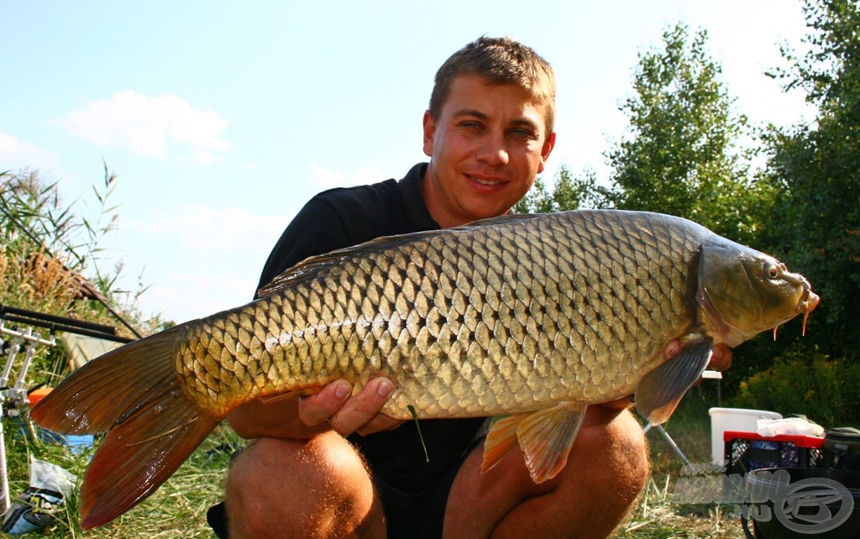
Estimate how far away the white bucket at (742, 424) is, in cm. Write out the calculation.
Endpoints: (709, 416), (782, 416)
Real size: about 38.6 cm
Size in the image = 782 - 709 = 73 px
Focal length: about 760 px
Distance from the camera = focal length * real size / size in the image = 760 * 38.6 / 73 = 401.9 cm
